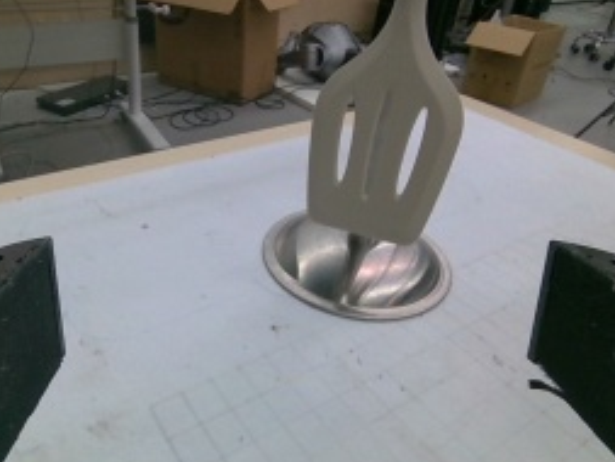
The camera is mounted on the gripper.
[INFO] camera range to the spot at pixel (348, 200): 12.5 inches.
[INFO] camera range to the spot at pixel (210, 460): 10.5 inches.
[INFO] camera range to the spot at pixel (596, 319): 3.4 inches.
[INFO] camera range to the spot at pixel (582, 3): 172.4 inches.
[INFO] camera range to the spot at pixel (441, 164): 11.5 inches.
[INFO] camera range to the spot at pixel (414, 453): 11.4 inches.
